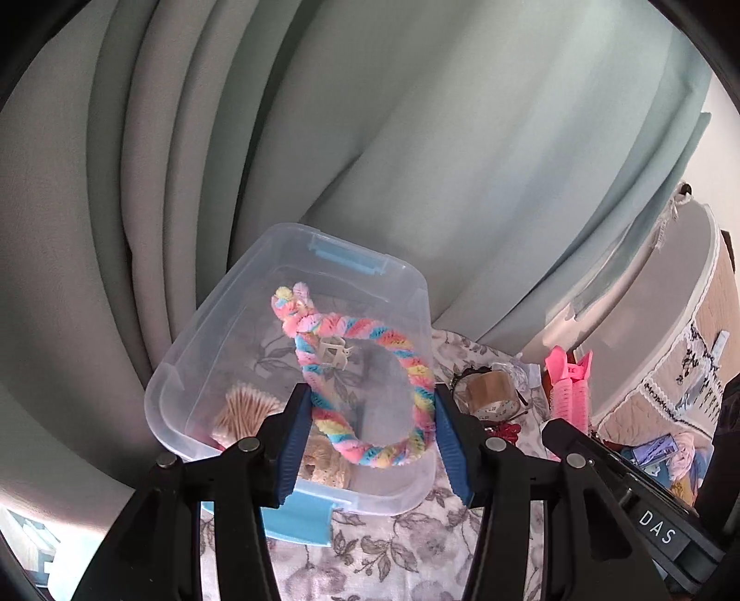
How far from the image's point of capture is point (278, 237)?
335 millimetres

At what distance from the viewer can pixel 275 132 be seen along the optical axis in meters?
0.310

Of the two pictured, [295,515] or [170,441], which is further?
[295,515]

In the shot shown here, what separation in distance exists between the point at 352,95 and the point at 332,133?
6.2 centimetres

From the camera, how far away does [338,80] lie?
0.265 metres

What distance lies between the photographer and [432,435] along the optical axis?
4.26 inches

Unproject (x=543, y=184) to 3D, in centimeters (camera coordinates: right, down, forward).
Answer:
(25.2, -19.1, 31.6)

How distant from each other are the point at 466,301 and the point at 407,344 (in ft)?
1.266

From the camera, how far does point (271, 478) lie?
6.7cm

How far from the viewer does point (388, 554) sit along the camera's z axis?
0.245 meters

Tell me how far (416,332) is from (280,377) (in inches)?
7.91

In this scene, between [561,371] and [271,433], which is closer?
[271,433]

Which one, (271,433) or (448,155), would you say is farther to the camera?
(448,155)

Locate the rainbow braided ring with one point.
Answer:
(365, 369)

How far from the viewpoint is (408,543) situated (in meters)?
0.260

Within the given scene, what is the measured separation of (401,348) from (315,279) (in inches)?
11.62

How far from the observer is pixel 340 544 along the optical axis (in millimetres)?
240

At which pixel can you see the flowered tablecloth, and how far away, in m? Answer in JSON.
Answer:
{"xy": [407, 544], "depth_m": 0.259}

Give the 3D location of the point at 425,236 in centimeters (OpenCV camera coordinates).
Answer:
(8.7, -12.2, 40.5)
